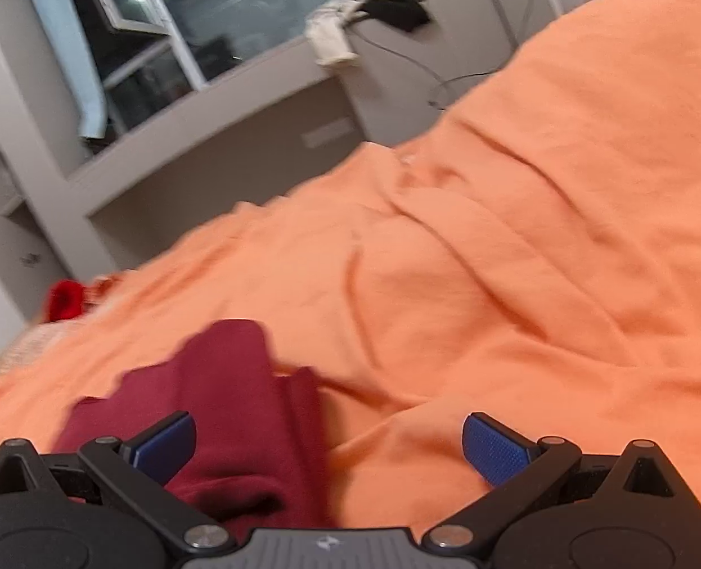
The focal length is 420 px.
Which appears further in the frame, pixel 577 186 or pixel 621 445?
pixel 577 186

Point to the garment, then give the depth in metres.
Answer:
(234, 407), 0.201 metres

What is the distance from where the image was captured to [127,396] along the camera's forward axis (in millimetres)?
298

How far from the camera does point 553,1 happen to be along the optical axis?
4.324 feet

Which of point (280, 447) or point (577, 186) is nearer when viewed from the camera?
point (280, 447)

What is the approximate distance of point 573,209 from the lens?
0.25 m

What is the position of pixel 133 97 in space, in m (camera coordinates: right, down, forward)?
(-1.322, -1.189, 2.158)

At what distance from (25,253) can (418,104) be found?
214.4cm

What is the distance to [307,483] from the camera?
160 millimetres

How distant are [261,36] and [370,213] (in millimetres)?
2309

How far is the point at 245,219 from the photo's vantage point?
113.0 cm

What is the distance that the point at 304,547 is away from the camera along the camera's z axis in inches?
2.02

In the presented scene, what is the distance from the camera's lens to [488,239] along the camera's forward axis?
266 millimetres

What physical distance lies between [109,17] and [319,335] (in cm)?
199.8

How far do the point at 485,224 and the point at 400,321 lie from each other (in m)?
0.09

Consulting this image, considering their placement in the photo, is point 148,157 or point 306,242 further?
point 148,157

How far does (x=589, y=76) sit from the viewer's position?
11.17 inches

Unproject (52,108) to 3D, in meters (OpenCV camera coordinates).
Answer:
(-1.526, -0.960, 1.630)
